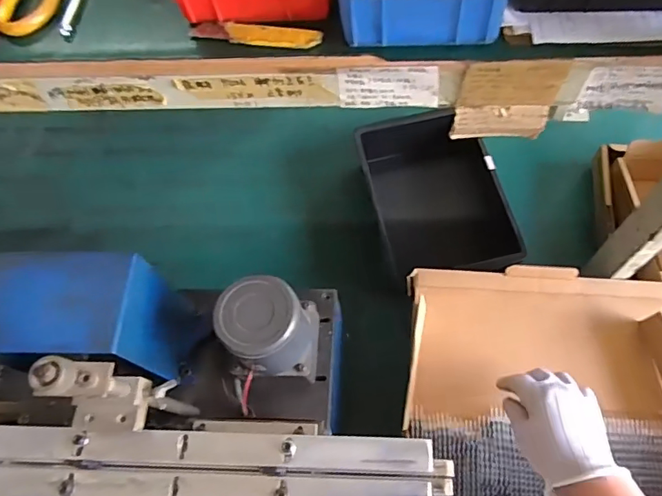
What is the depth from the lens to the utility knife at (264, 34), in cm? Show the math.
Opposite edges: (189, 31), (323, 40)
Physical size parallel to the image plane ~ 10.6 cm
Apparent size = sqrt((323 - 189)**2 + (40 - 31)**2) = 134 px
Focal length ~ 500 px
Distance = focal length * physical size / apparent size = 500 * 10.6 / 134 = 39.6 cm
